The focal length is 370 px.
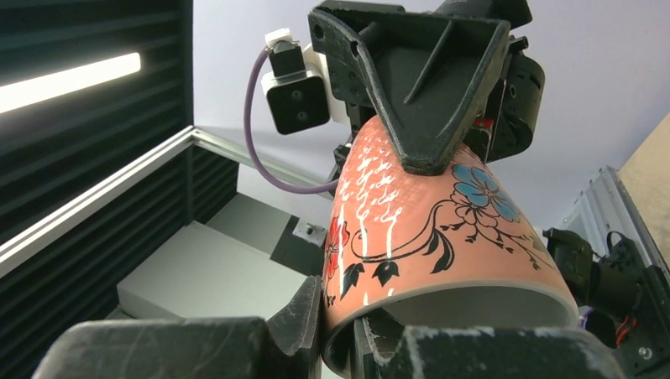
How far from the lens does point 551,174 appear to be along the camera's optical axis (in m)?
0.727

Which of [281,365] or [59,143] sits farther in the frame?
[59,143]

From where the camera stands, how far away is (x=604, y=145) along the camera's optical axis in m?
0.660

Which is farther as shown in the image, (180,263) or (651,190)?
(180,263)

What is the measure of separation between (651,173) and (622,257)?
0.155m

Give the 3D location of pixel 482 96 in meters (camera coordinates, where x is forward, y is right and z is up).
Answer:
(0.142, 0.058, 0.037)

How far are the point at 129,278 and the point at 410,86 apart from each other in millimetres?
4127

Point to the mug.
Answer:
(435, 226)

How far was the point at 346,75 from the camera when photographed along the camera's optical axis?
0.699ft

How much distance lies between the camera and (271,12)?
0.713m

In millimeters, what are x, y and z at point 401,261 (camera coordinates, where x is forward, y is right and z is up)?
(100, 18, -20)

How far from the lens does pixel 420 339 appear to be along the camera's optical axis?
39mm

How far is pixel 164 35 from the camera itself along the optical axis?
2877 mm

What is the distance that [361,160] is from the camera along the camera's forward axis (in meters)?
0.143

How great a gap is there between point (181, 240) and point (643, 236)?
13.222 feet

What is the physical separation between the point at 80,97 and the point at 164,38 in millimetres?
807

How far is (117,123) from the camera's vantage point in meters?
2.812

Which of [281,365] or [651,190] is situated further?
[651,190]
